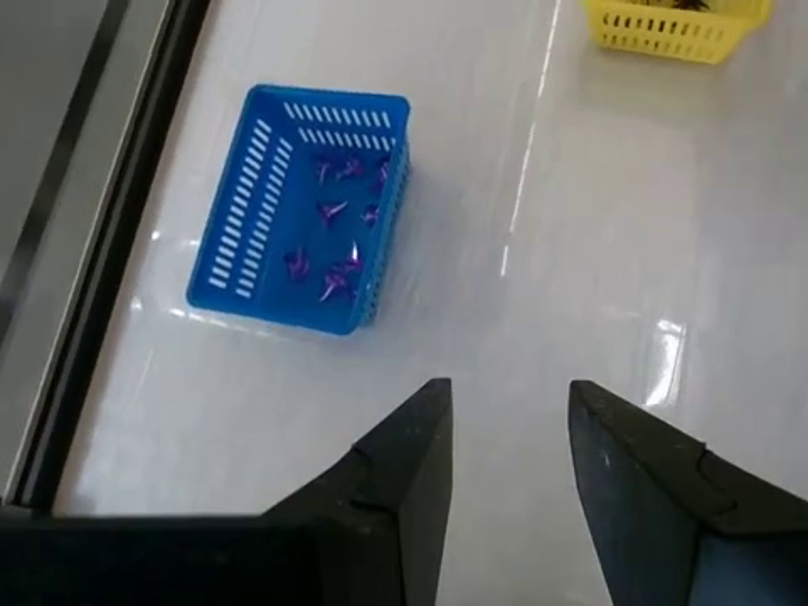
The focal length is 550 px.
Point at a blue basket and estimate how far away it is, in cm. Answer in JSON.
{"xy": [256, 201], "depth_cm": 37.5}
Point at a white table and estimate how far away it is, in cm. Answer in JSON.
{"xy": [795, 253], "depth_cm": 33.5}
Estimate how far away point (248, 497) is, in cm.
36.1
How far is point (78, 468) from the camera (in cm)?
38.5
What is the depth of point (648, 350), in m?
0.338
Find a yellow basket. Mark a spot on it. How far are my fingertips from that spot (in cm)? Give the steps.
Where the fingertips would meet: pixel (513, 404), depth ≈ 11.0 cm
Yellow basket: pixel (672, 27), depth ≈ 33.9 cm
Forward = object depth - fingertip depth = 33.9 - 11.0 = 22.9 cm
Right of the fingertips ≈ 12.1 cm
Down from the fingertips ≈ -19.5 cm
Total distance = √(forward² + right² + down²) = √(22.9² + 12.1² + (-19.5)²) = 32.4 cm
